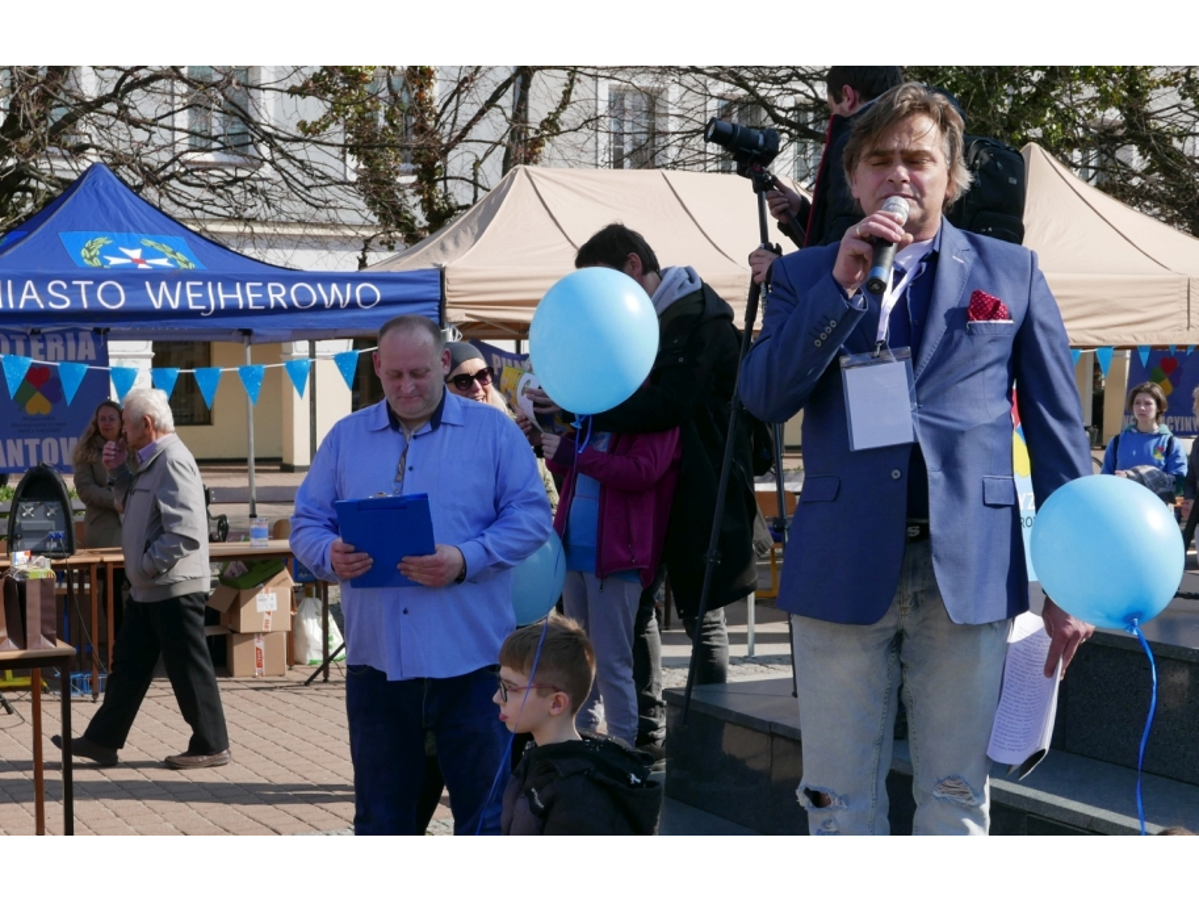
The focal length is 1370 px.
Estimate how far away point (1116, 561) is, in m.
2.529
